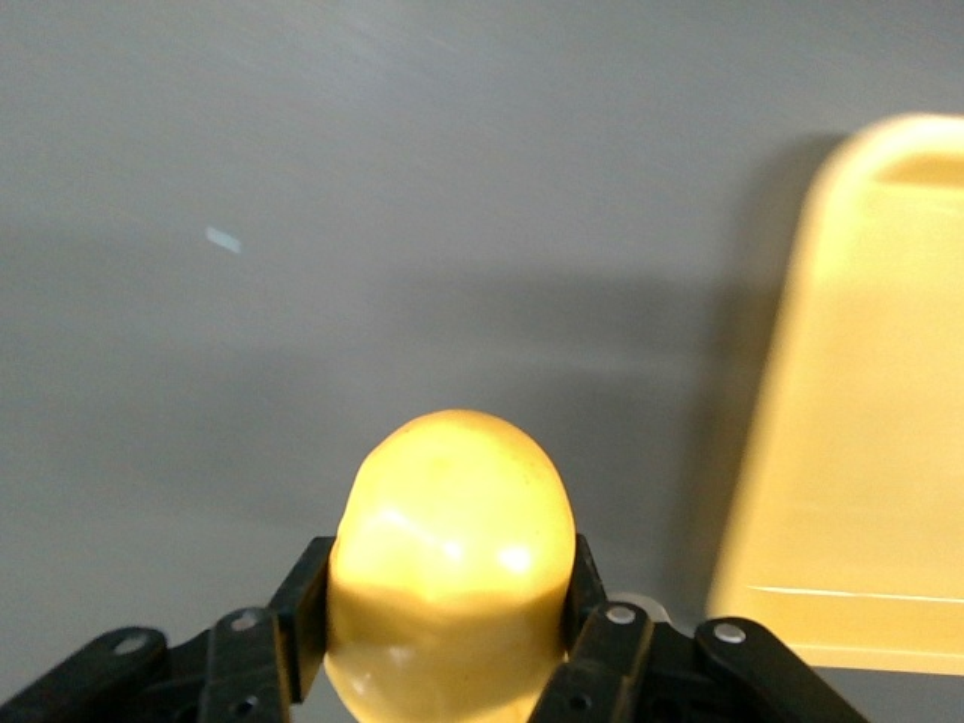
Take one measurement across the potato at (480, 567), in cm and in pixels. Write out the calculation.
True span ≈ 5.5 cm
Edges: (328, 564), (572, 570)
Span in pixels = sqrt((572 - 328)^2 + (570 - 564)^2) = 244 px
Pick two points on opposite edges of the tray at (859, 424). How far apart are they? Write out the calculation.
True span ≈ 24.6 cm
Edges: (834, 152), (834, 666)
Span in pixels = 666 - 152 = 514 px
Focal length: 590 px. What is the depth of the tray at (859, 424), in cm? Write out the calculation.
Distance from the camera = focal length * true span / span in pixels = 590 * 24.6 / 514 = 28.2 cm
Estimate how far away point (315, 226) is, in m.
0.256
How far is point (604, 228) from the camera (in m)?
0.255
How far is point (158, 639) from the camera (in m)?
0.108
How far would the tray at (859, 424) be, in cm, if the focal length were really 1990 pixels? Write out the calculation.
Distance from the camera = focal length * true span / span in pixels = 1990 * 24.6 / 514 = 95.2 cm
